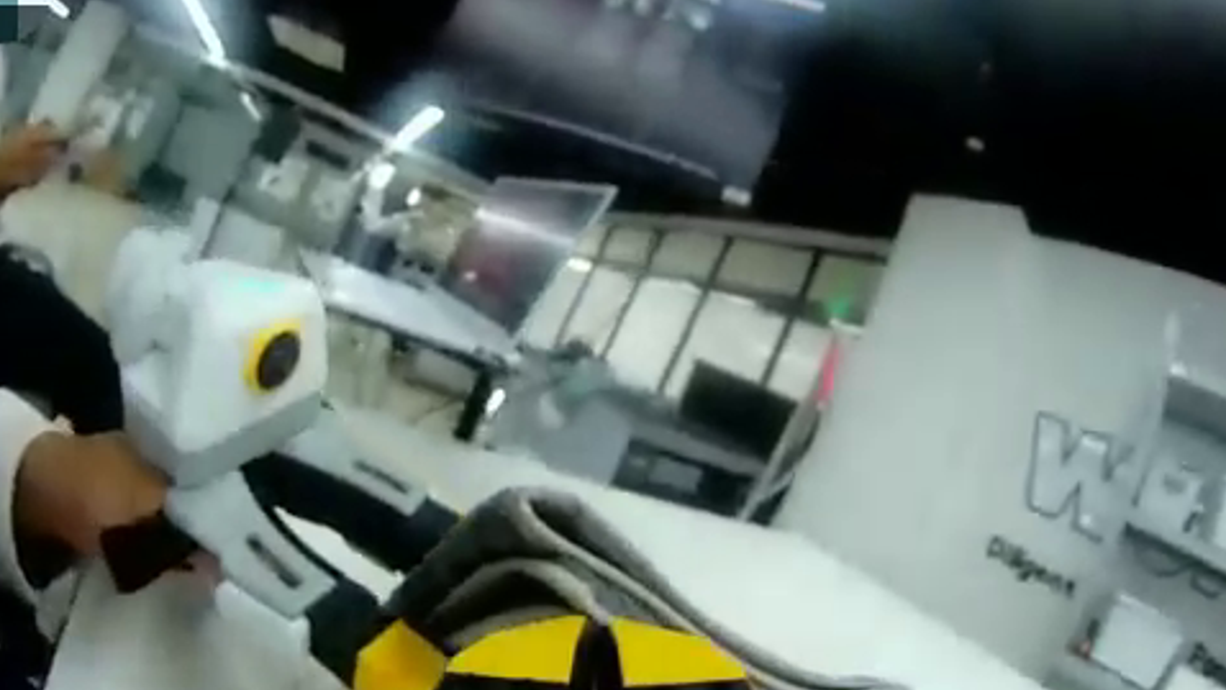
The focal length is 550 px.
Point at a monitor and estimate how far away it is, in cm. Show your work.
Location: (527, 227)
Endpoints: (471, 305), (559, 183)
Apparent size = √((559 − 471)² + (305 − 183)²) = 150 px
Physical size ≈ 21.9 cm
Distance = focal length × physical size / apparent size = 550 × 21.9 / 150 = 80.3 cm
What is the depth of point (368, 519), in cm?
19.8
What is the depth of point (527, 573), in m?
0.140
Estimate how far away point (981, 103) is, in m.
1.934
